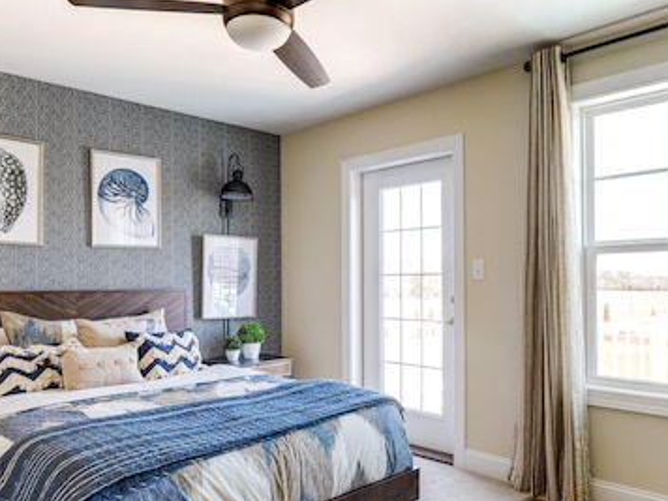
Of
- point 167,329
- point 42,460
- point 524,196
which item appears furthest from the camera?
point 167,329

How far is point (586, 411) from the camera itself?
3.18 metres

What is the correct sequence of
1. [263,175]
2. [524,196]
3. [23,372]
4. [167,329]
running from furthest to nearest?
[263,175]
[167,329]
[524,196]
[23,372]

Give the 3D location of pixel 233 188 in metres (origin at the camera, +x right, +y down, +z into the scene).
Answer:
(-0.79, -0.47, 4.47)

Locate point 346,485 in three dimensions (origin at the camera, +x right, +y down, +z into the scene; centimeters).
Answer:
(5, 104, 244)

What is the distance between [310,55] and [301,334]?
2876 mm

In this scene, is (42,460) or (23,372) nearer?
(42,460)

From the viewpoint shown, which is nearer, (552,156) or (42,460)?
(42,460)

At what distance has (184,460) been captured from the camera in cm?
194

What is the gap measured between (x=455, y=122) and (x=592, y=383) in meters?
1.89

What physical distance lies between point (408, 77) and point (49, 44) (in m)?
2.15

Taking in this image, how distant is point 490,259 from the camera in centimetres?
371

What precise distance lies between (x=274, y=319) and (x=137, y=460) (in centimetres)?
326

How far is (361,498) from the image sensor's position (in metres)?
2.48

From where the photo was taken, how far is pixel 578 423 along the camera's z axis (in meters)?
3.12

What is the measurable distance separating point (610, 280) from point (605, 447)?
0.94m

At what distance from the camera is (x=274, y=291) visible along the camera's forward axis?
16.8 ft

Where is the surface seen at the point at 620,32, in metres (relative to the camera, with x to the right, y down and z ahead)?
(1.53, -1.16, 3.20)

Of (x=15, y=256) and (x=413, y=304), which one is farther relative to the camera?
(x=413, y=304)

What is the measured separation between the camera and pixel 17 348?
3121mm

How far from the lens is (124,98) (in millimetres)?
4152

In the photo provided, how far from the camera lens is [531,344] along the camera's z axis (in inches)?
131

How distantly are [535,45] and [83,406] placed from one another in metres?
3.11
